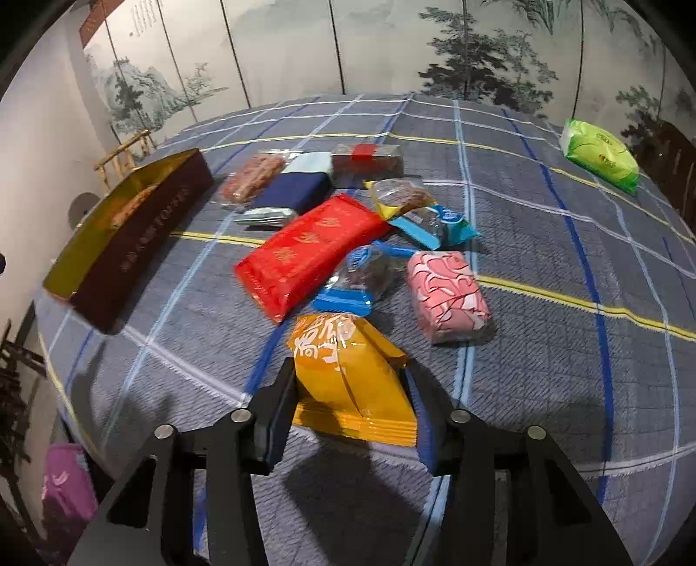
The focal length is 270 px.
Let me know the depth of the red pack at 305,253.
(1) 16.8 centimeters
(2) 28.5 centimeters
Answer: 1
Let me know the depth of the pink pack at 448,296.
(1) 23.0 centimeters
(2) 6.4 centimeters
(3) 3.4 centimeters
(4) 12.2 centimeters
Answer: 4
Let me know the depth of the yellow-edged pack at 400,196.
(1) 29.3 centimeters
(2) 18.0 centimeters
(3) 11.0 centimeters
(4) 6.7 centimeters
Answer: 2
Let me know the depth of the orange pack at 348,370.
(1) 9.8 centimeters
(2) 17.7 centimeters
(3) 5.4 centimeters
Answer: 1
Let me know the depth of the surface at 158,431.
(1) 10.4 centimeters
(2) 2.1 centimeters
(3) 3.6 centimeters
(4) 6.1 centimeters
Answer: 4
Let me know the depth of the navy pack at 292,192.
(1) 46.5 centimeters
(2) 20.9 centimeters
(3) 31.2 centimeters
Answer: 2
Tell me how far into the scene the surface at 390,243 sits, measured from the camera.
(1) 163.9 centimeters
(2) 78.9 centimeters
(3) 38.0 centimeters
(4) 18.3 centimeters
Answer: 4
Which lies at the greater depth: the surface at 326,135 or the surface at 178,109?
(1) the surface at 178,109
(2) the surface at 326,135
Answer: 1
